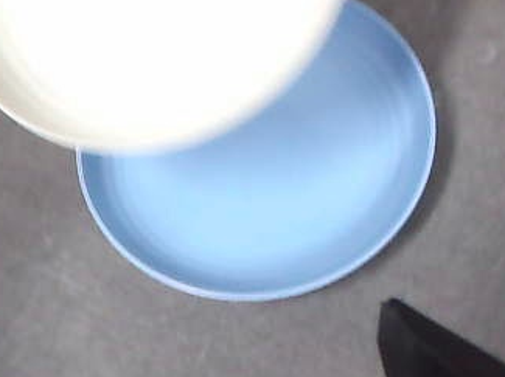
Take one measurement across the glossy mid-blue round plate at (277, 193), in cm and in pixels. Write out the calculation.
Actual span ≈ 18.7 cm
Edges: (129, 261), (430, 90)
Span in pixels = √((430 - 129)² + (261 - 90)²) = 346 px
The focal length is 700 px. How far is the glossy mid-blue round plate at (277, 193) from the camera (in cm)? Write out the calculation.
Distance from the camera = focal length × actual span / span in pixels = 700 × 18.7 / 346 = 37.8 cm
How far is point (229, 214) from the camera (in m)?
0.40
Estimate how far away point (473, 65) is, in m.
0.41
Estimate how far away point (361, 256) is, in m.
0.35
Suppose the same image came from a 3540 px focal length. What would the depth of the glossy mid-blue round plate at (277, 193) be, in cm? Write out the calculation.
Distance from the camera = focal length × actual span / span in pixels = 3540 × 18.7 / 346 = 191.3 cm
